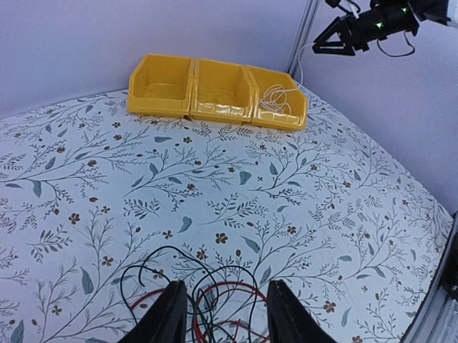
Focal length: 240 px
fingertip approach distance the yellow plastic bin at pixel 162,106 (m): 0.38
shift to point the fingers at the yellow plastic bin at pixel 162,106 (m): 0.12 left; 0.00 up
